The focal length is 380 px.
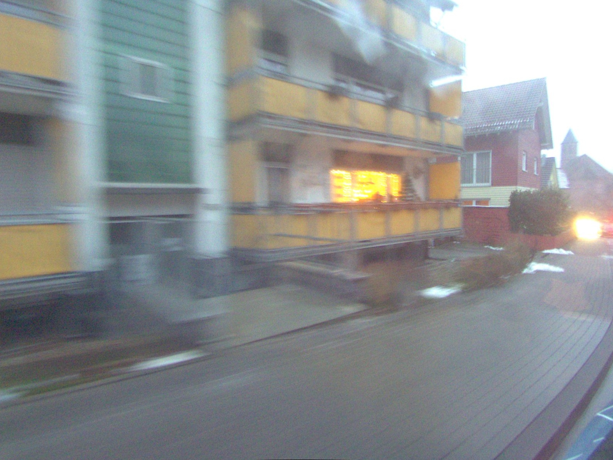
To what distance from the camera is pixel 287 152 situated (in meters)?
10.4

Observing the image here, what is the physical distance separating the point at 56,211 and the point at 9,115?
170 cm

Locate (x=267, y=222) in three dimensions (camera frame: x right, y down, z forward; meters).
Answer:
(-0.84, -0.17, 8.22)

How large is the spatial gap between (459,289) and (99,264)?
7.11m

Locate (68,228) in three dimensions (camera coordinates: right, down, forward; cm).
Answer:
(-369, -3, 588)

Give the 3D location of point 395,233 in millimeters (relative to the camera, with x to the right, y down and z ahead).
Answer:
(2655, 97, 11375)

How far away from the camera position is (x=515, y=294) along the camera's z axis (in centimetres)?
731

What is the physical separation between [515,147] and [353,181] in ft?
45.1

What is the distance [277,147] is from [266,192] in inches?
48.3

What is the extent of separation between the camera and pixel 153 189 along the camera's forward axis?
787cm

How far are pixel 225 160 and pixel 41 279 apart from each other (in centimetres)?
470

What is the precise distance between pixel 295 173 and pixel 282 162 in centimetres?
48

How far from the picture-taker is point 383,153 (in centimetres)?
1322

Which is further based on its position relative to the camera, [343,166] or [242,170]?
[343,166]

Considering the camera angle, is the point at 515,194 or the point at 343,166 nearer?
the point at 343,166

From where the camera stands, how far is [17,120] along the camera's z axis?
21.5ft

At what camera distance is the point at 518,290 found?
306 inches

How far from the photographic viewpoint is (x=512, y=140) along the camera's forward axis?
2132cm

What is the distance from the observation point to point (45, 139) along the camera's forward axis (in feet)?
22.3

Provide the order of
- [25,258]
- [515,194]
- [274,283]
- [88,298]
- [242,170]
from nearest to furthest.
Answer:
[25,258] → [274,283] → [88,298] → [242,170] → [515,194]

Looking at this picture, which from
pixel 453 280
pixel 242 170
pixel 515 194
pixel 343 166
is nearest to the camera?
pixel 453 280

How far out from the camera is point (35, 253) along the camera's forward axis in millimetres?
5587

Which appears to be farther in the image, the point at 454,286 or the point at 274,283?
the point at 454,286
